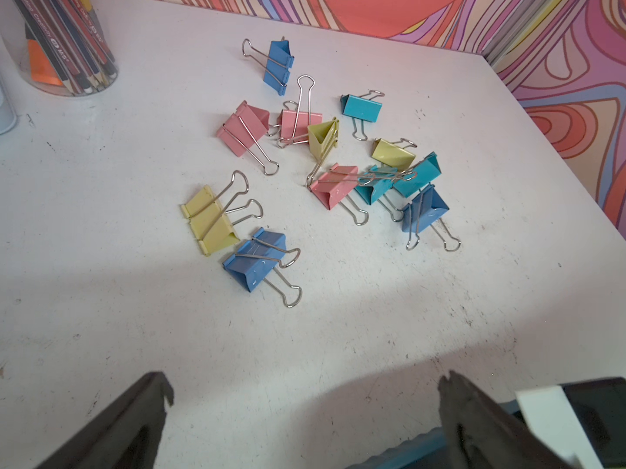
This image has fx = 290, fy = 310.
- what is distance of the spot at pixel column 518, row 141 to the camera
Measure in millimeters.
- I'd say 544 millimeters.
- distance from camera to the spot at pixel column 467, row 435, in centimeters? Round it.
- Maybe 8 centimeters.
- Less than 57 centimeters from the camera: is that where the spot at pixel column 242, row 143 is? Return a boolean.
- true
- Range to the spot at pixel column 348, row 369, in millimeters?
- About 254 millimeters from the camera.
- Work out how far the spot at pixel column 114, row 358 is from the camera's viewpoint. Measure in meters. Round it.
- Approximately 0.20 meters.
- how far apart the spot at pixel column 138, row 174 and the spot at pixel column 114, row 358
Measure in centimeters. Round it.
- 15 centimeters or so.
